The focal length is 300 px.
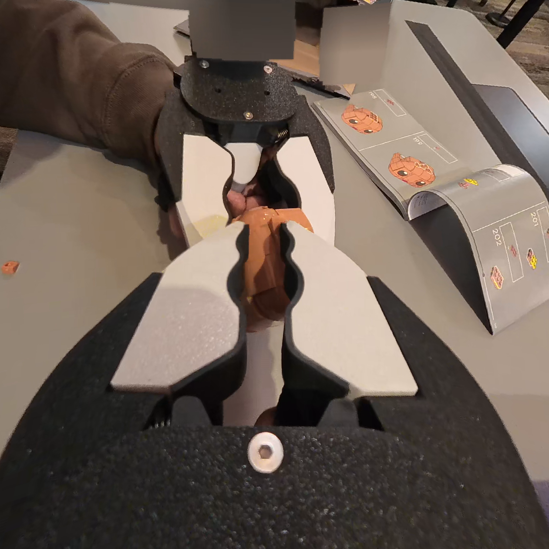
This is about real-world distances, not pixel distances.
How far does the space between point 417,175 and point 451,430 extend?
0.337m

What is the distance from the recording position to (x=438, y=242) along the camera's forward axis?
0.314 metres

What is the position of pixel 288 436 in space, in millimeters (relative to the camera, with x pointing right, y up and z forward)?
(2, -28, 56)

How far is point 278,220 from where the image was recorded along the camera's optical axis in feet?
0.484

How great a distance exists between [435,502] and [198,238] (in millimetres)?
124

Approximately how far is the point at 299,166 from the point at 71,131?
230mm

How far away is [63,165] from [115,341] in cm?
27.1

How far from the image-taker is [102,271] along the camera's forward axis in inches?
9.15

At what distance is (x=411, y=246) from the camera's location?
0.305m

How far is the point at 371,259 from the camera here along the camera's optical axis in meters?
0.289

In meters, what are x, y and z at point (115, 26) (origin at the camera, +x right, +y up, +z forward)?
(-0.210, 0.329, 0.353)

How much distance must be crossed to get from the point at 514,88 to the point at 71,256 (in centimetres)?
69.3

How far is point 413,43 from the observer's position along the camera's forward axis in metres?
0.486

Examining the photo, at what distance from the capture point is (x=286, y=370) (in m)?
0.080

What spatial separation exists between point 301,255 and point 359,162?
0.280 m

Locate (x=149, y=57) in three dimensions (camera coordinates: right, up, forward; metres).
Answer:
(-0.102, 0.179, 0.222)

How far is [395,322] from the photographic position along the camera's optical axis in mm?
83

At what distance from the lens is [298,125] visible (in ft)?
0.584
